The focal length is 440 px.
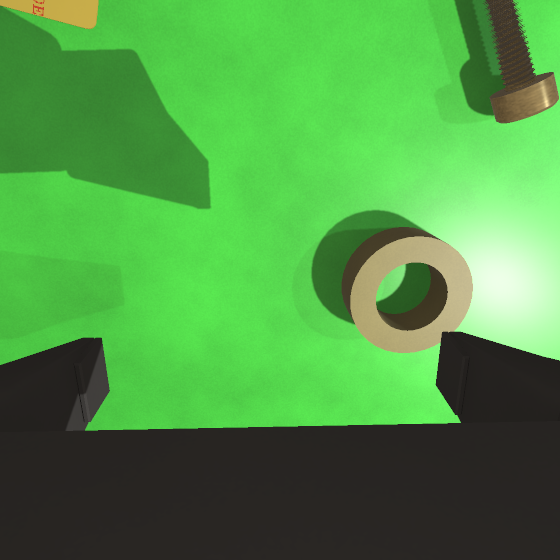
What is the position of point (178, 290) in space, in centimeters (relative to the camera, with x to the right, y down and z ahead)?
(-4.7, 0.5, 20.4)

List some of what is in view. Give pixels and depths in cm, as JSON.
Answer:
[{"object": "bolt", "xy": [517, 69], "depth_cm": 17.0}]

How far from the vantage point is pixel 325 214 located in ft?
0.65

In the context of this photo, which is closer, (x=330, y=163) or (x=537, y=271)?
(x=330, y=163)

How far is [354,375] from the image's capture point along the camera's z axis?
22.6 centimetres

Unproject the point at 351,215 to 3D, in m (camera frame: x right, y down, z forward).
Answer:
(0.032, -0.029, 0.198)

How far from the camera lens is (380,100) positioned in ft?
0.60

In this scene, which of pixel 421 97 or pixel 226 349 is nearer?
pixel 421 97

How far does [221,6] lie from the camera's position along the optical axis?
169 millimetres

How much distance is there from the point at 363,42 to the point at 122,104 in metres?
0.10

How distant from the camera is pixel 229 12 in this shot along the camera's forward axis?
0.17 meters

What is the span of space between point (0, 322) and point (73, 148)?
89 mm

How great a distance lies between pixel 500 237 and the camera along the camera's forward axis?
0.678ft

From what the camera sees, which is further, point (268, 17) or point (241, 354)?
point (241, 354)

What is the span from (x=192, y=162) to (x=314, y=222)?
5.9 centimetres

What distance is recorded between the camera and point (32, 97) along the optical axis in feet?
0.57

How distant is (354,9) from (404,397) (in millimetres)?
181

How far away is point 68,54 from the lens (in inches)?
6.70
